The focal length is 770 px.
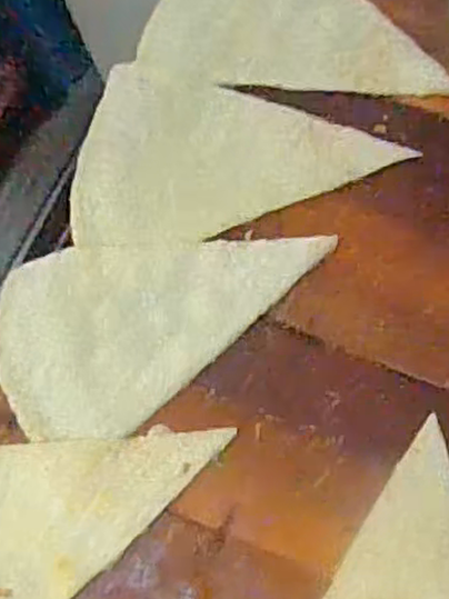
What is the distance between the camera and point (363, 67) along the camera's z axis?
23.44 inches

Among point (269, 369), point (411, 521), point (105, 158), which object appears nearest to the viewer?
point (411, 521)

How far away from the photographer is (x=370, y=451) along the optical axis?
0.500 meters

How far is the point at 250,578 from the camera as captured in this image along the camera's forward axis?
0.486 metres

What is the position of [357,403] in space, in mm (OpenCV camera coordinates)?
(90, 71, 513)

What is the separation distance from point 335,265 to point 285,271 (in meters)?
0.036

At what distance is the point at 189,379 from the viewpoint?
0.536 meters

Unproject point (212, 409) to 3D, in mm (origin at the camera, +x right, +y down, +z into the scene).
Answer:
(-8, 76, 524)

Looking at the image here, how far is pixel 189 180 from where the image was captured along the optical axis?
576 mm

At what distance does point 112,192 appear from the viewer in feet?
1.893

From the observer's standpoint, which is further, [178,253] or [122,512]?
[178,253]

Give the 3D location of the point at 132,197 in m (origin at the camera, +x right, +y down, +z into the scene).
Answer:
(-0.066, -0.074, 0.574)

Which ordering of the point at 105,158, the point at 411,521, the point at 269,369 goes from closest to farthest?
1. the point at 411,521
2. the point at 269,369
3. the point at 105,158

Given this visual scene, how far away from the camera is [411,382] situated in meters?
0.509

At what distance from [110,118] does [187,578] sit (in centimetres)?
34.6

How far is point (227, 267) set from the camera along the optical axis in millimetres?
553

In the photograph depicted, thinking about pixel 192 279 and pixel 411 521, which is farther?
pixel 192 279

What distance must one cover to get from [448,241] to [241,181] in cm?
15.5

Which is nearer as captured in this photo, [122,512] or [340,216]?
[122,512]

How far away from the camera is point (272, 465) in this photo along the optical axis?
1.662ft

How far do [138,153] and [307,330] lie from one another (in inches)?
7.28

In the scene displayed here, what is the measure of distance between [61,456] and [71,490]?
2.4cm

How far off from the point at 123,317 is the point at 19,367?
0.078m
